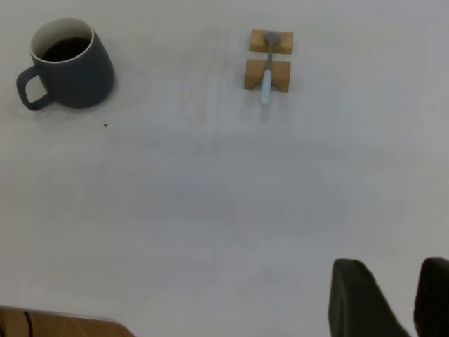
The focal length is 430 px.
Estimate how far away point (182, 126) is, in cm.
55.5
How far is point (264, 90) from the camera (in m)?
0.550
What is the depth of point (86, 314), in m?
0.444
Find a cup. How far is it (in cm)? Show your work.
Location: (71, 70)
Opposite edges: (63, 18), (67, 106)
Size in the image = √((67 - 63)² + (106 - 18)²) = 88 px
True size ≈ 10.9 cm
Depth = focal length × true size / size in the image = 430 × 10.9 / 88 = 53.3 cm
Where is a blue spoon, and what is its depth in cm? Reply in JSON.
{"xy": [266, 78], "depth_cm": 55.8}
